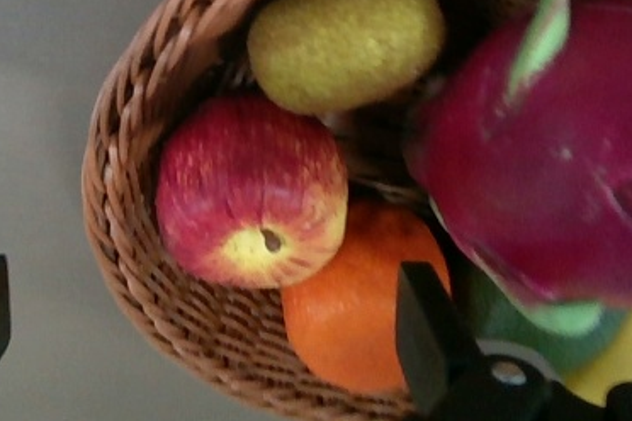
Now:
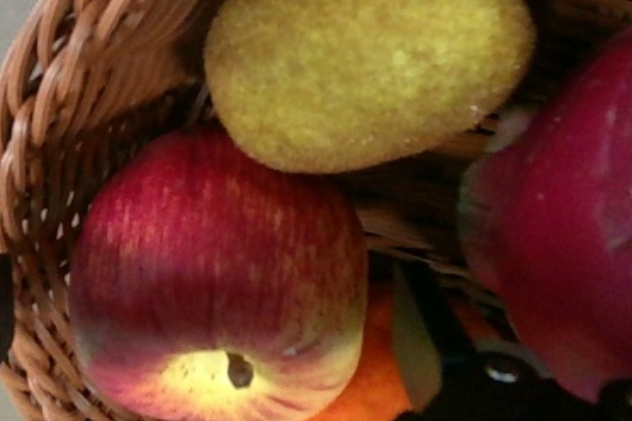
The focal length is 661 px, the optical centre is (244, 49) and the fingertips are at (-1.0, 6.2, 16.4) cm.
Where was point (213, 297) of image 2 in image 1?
[263, 194]
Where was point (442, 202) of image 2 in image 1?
[389, 141]
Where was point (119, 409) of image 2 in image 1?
[185, 279]
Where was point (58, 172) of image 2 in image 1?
[151, 121]
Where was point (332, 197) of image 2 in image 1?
[326, 134]
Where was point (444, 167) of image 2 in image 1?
[391, 116]
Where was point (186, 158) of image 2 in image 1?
[235, 111]
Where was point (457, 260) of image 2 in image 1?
[398, 181]
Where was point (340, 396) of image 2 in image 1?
[332, 260]
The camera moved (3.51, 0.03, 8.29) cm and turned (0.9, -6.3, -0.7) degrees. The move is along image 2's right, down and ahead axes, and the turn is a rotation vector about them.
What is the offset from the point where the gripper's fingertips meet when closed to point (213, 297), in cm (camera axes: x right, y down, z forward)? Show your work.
Same point in image 1: (263, 194)
Lens distortion: small
Without the rotation = (263, 194) rotated by (-0.9, 6.3, 0.7) degrees = (335, 207)
Disparity in x = 335 − 213 = 122 px
Pixels from centre = 335 − 244 = 91 px
Depth = (focal length × move right − pixels from centre × move ahead) / disparity = (661 × 3.51 − 91 × 8.29) / 122 = (2320.11 − 754.39) / 122 = 1565.72 / 122 = 12.8 cm
Right of the camera = (x − centre x) × depth / focal length = (213 − 244) × 12.8 / 661 = -0.6 cm
Down from the camera = (y − centre y) × depth / focal length = (297 − 49) × 12.8 / 661 = 4.8 cm
Offset = (right, down, depth) − fingertips = (-0.6, 4.8, 12.8) − (-1.0, 6.2, 16.4) = (0.4, -1.4, -3.6) cm
Would the fingertips close on that exact spot? maybe
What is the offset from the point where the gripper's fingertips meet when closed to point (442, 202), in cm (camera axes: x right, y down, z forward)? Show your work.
Same point in image 1: (389, 141)
Lens distortion: small
Without the rotation = (389, 141) rotated by (-0.9, 6.3, 0.7) degrees = (467, 157)
Disparity in y = 157 − 202 = -45 px
Pixels from centre = 157 − 49 = 108 px
Depth = (focal length × move down − pixels from centre × move ahead) / disparity = (661 × 0.03 − 108 × 8.29) / (-45) = (19.83 − 895.32) / (-45) = -875.49 / (-45) = 19.5 cm
Right of the camera = (x − centre x) × depth / focal length = (442 − 244) × 19.5 / 661 = 5.8 cm
Down from the camera = (y − centre y) × depth / focal length = (202 − 49) × 19.5 / 661 = 4.5 cm
Offset = (right, down, depth) − fingertips = (5.8, 4.5, 19.5) − (-1.0, 6.2, 16.4) = (6.8, -1.7, 3.1) cm
Would the fingertips close on that exact spot? no
